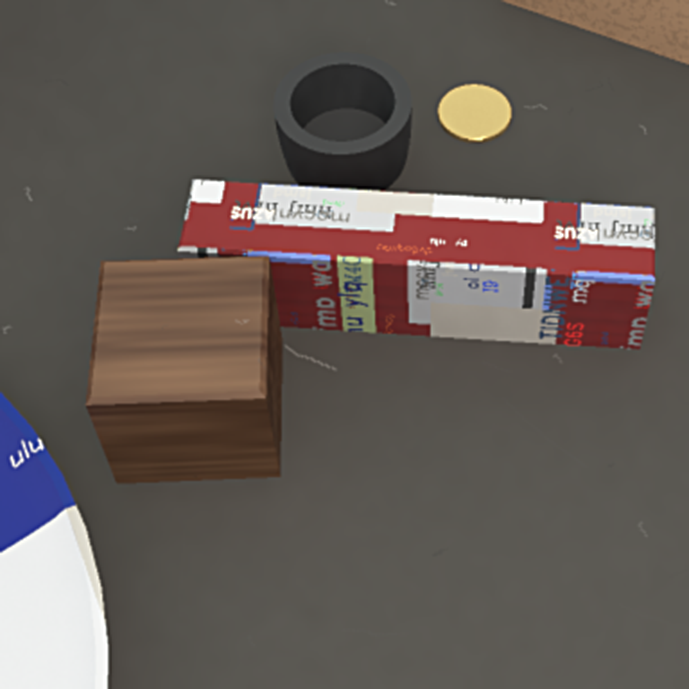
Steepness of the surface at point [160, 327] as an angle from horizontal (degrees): 0 degrees
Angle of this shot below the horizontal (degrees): 56 degrees
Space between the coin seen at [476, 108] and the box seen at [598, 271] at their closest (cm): 4.4 cm
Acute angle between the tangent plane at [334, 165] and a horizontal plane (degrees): 89 degrees
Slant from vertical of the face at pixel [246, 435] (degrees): 0 degrees
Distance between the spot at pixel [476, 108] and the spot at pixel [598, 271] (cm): 8.7 cm
